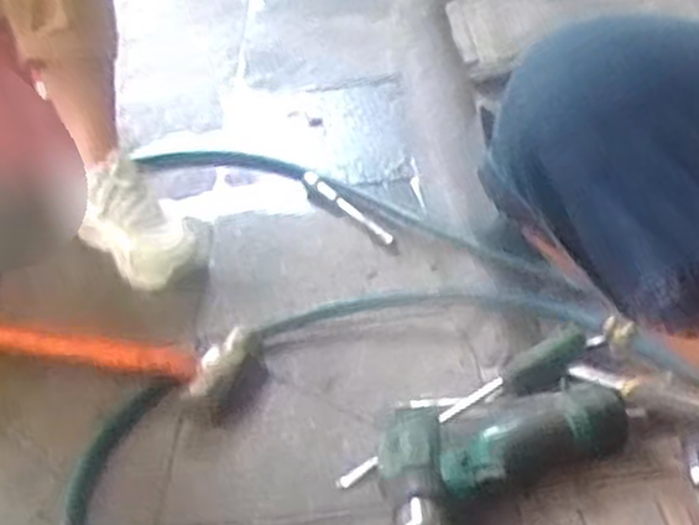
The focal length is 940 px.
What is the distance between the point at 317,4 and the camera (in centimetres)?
171.8

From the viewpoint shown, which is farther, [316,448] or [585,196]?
[316,448]

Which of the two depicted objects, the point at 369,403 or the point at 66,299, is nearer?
the point at 369,403

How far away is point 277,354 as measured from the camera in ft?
3.213

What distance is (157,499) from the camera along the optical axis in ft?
2.569

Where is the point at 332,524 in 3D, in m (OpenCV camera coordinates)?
(-0.014, 0.208, 0.748)

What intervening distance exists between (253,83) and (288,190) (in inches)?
13.31

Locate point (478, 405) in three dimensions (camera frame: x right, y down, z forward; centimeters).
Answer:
(11.4, 12.7, 83.0)

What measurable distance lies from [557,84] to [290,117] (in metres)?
1.004

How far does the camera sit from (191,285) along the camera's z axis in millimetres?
1054

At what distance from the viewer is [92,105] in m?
1.065

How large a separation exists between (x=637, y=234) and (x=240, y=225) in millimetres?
805

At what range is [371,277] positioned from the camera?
3.533 ft

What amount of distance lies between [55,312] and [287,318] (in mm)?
439

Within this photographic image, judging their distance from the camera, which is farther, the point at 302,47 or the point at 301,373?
the point at 302,47

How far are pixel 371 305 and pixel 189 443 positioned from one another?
26.1 cm

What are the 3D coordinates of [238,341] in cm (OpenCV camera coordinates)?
(-11.0, 7.8, 93.8)

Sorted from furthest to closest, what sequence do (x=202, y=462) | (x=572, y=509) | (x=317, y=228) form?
(x=317, y=228) → (x=202, y=462) → (x=572, y=509)

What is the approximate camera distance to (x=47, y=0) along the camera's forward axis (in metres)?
0.954

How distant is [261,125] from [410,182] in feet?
0.867

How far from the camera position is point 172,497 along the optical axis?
786mm

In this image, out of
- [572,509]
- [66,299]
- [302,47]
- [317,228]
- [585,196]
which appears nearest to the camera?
[585,196]

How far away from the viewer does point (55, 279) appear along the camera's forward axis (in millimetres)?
1279
